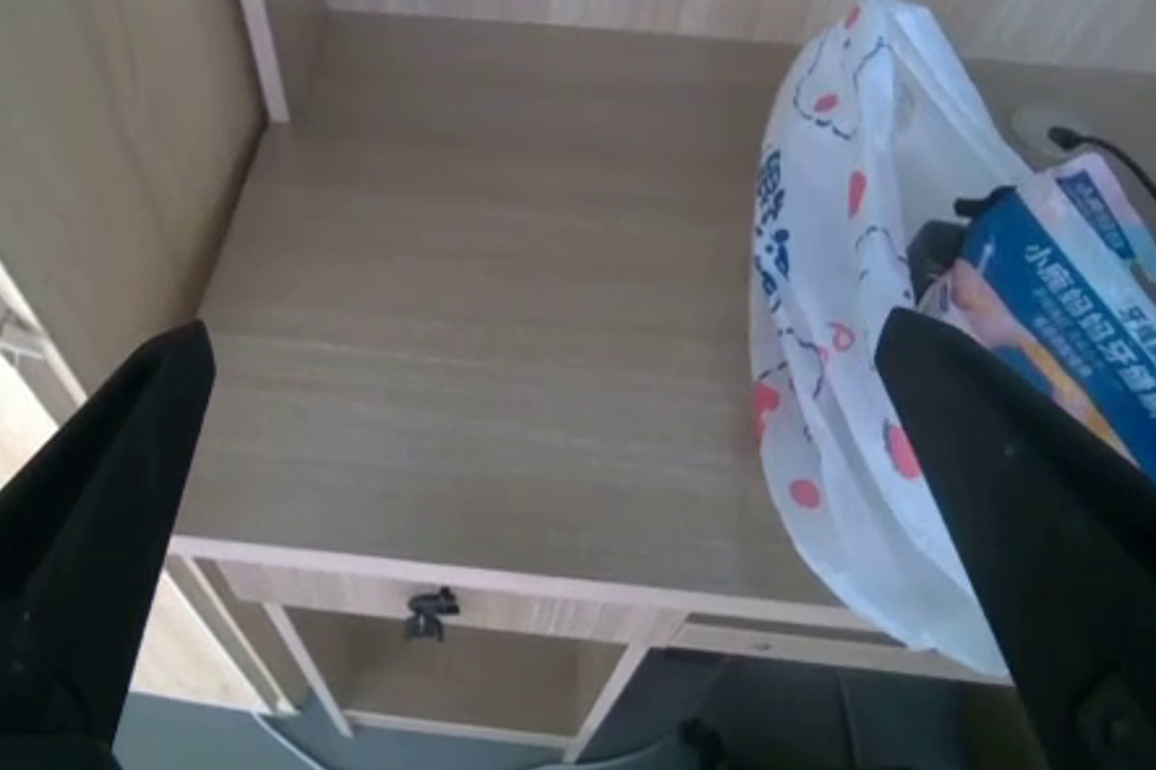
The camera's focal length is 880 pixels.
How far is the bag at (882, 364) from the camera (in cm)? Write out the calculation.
Physical size ≈ 30.6 cm
Edge pixels: (869, 621), (902, 3)
Size in the image = √((902 - 869)² + (621 - 3)²) = 619 px
Distance = focal length · physical size / size in the image = 880 · 30.6 / 619 = 43.5 cm
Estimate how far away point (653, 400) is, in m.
0.489
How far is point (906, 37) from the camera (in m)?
0.424
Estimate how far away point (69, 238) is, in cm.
41.1
